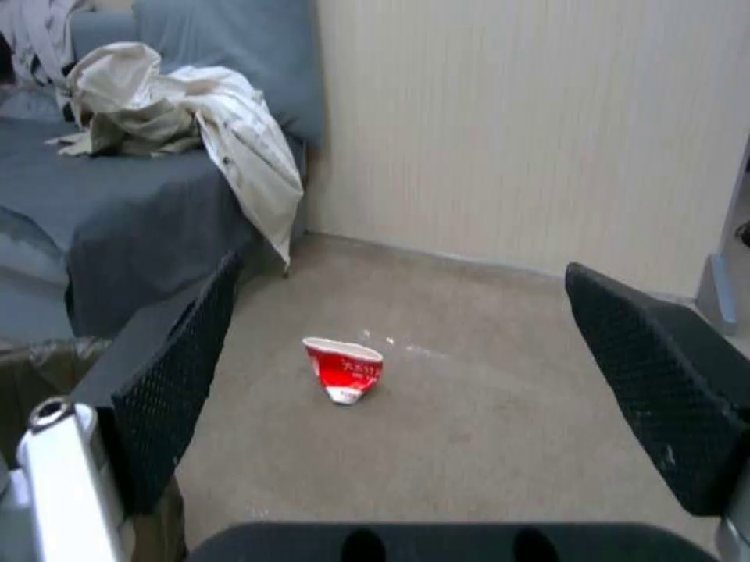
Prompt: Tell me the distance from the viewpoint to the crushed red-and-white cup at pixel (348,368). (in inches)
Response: About 28 in.

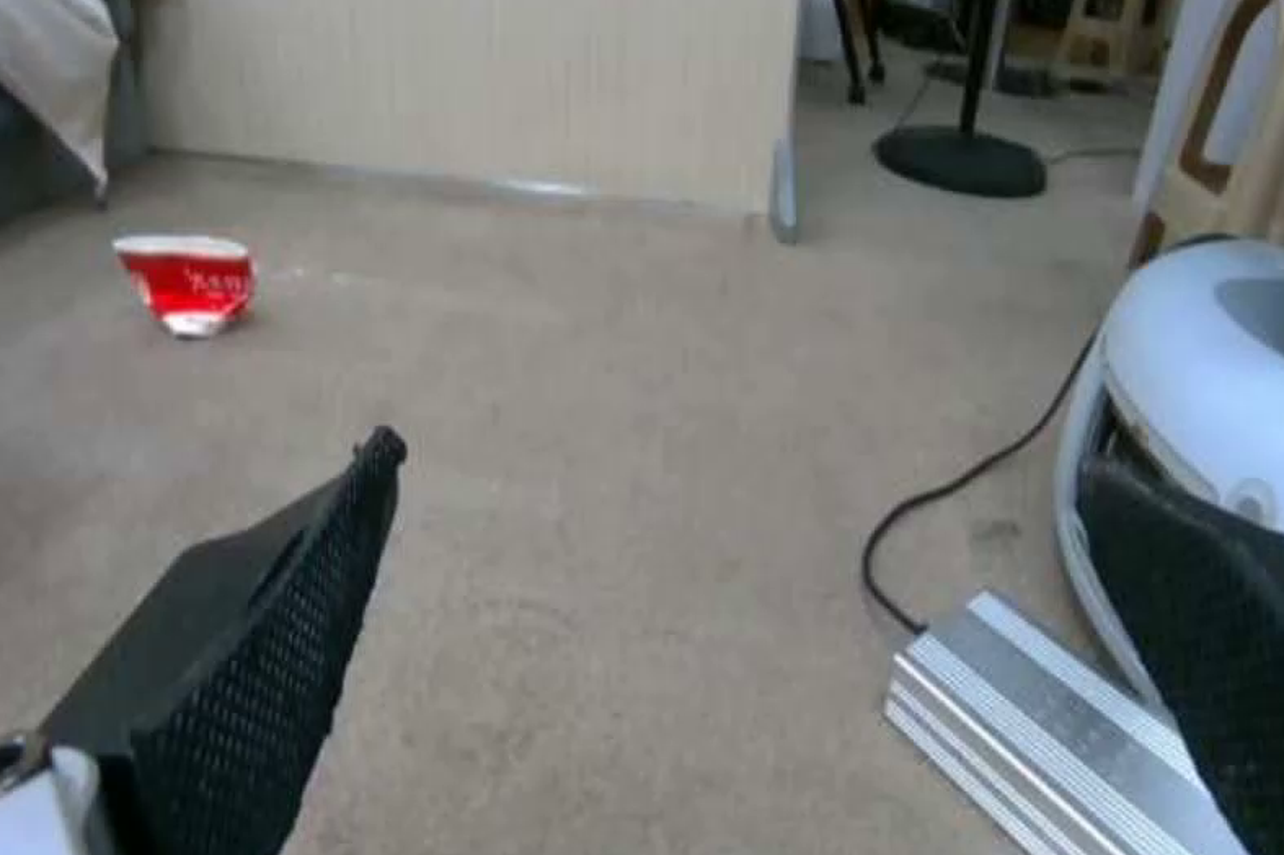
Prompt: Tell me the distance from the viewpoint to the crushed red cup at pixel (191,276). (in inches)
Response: About 38 in.

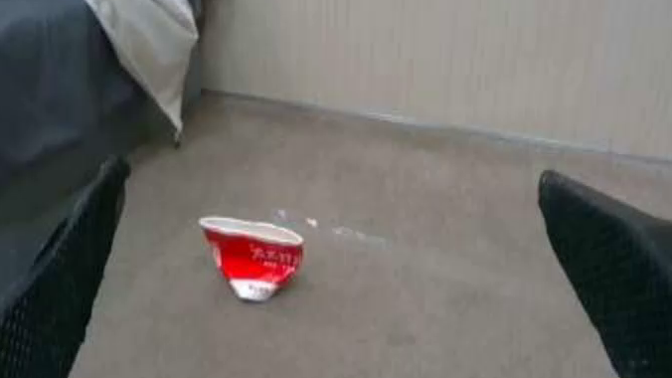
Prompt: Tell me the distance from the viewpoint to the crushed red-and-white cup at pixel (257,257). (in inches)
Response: About 28 in.

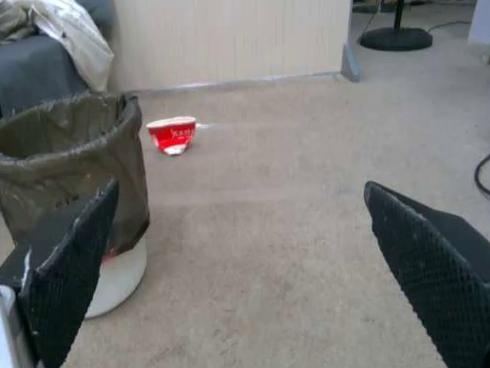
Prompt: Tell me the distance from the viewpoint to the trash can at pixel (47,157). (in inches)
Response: About 15 in.

